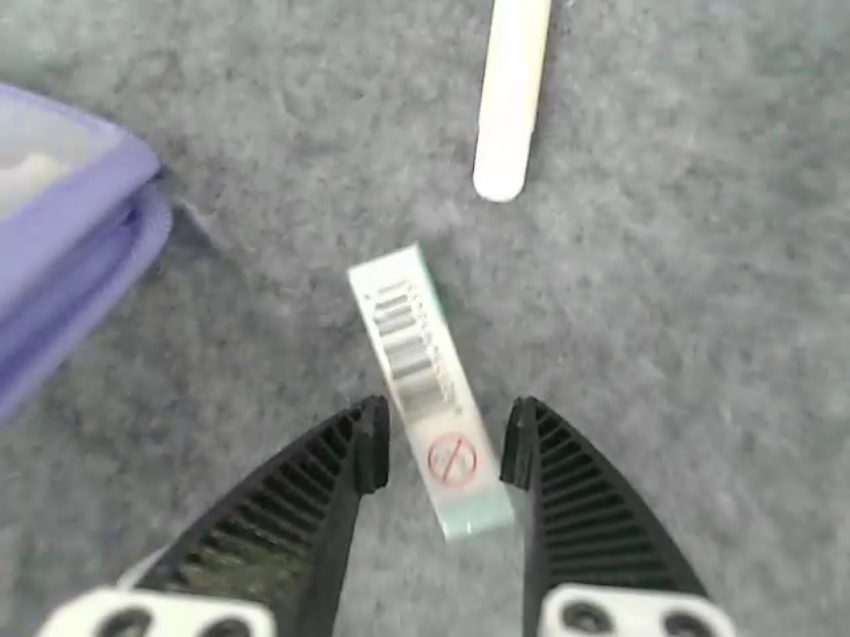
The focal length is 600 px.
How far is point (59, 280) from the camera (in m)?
0.103
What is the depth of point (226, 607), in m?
0.069
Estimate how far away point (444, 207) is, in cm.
13.8
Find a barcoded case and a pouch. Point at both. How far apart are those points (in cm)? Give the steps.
Barcoded case: at (423, 377), depth ≈ 12.2 cm
Pouch: at (67, 252), depth ≈ 9.9 cm
Gap in the image plane ≈ 6.2 cm
Depth gap = 12.2 − 9.9 = 2.3 cm
Straight-line distance = √(gap in the image plane² + depth gap²) = √(6.2² + 2.3²) = 6.6 cm
